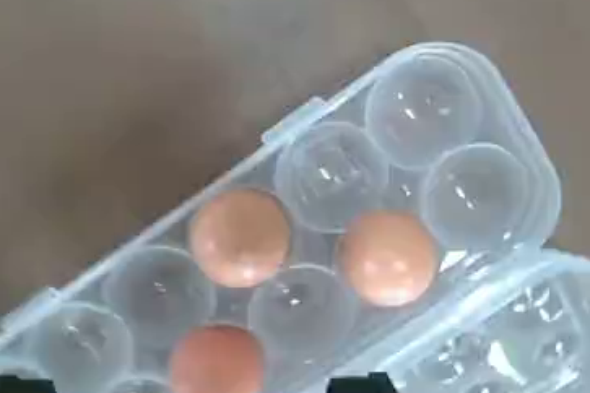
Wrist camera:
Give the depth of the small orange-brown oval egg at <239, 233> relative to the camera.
26.2 cm.
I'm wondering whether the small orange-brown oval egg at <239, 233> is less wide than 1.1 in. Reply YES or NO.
NO
